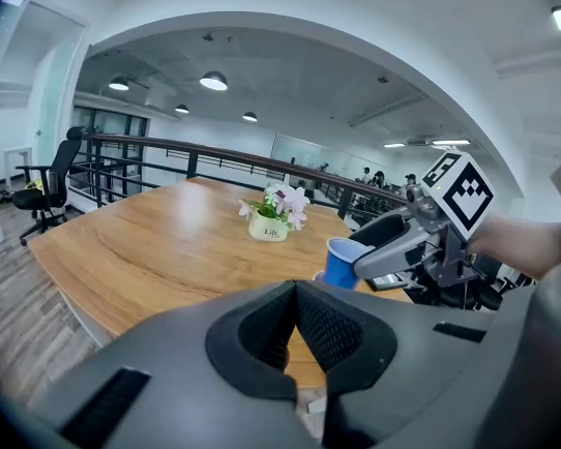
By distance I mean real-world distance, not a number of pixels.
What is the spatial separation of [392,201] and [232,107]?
591.1 cm

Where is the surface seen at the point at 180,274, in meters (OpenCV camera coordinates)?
(-0.205, 0.106, 0.292)

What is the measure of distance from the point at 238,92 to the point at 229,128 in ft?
4.511

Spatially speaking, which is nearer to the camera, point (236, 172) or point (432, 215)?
point (432, 215)

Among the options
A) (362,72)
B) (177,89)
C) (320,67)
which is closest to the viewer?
(362,72)

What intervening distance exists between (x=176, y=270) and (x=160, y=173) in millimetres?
6025

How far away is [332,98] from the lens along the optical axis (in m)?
3.620

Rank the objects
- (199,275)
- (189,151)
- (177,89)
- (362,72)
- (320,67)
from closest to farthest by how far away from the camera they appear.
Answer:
(199,275) < (189,151) < (362,72) < (320,67) < (177,89)

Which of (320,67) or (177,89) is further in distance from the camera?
(177,89)

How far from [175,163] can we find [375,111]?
7360mm

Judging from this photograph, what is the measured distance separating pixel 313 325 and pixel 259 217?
402mm

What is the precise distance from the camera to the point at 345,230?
772 mm

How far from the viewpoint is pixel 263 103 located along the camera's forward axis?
14.761 ft

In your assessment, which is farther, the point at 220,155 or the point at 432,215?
the point at 220,155

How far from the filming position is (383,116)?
3.519m

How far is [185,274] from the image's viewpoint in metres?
0.297

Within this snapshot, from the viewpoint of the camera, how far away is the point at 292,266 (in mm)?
415

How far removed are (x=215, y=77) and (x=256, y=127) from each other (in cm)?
331.2

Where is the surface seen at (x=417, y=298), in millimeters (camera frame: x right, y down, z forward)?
(1481, 867, 1295)

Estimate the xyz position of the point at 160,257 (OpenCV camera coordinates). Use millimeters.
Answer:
(-271, 79, 312)

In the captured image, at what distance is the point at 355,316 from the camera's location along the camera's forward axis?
0.210 feet

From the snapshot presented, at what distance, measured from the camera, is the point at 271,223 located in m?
0.475

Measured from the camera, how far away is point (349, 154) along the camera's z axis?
5.160 meters
